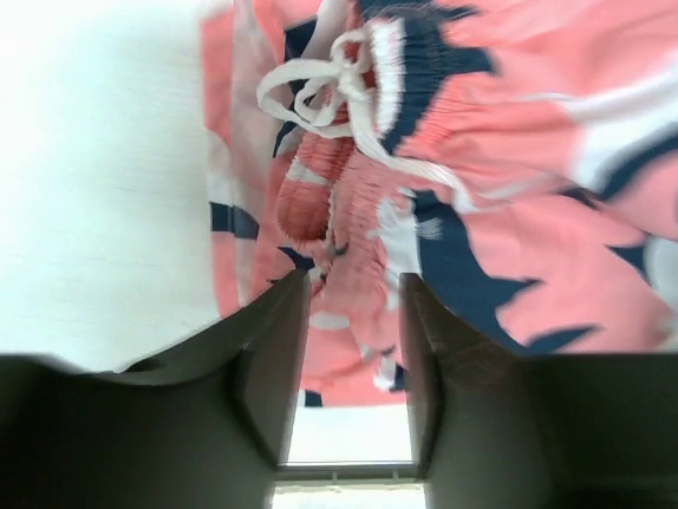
> Relative to my fingertips, how far to the side is the fabric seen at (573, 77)?
Right 2.9 inches
> How far must you still advance to be level with the fabric?
2.2 inches
> Is the separation between the white drawstring and the tool tip below 1 inch?
No
